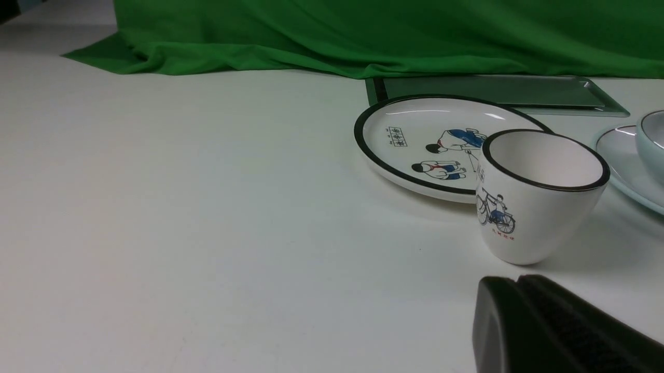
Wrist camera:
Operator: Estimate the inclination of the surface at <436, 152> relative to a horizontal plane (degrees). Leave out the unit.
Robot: 0
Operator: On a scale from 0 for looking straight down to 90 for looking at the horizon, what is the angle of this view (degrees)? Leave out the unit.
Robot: 56
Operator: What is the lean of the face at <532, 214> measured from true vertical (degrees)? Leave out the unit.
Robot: 10
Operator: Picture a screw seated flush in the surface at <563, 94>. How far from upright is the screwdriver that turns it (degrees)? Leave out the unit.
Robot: 1
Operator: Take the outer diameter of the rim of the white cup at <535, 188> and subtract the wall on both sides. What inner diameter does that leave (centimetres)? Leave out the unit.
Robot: 7.2
